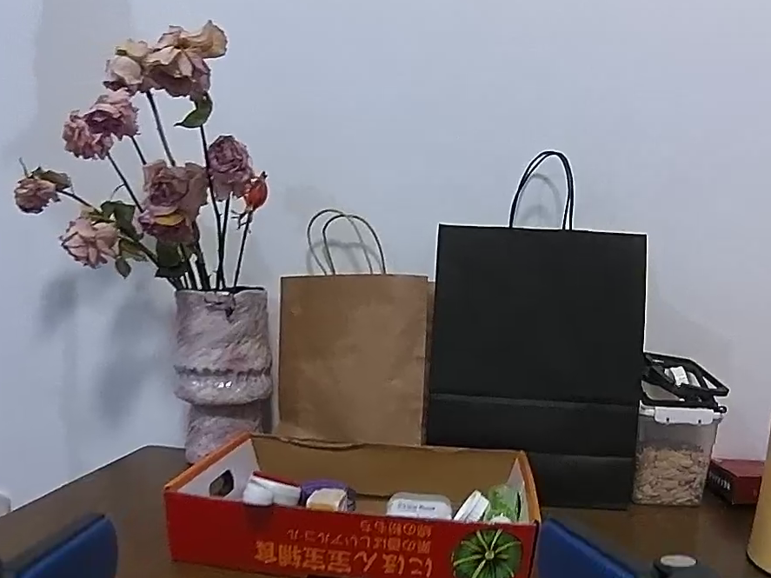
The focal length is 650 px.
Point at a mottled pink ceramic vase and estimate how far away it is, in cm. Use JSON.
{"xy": [223, 364], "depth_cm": 80.4}
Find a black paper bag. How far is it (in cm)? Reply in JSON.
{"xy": [537, 314], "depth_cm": 71.0}
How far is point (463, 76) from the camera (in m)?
0.791
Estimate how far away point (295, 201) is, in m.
0.877
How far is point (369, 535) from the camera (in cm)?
51.7
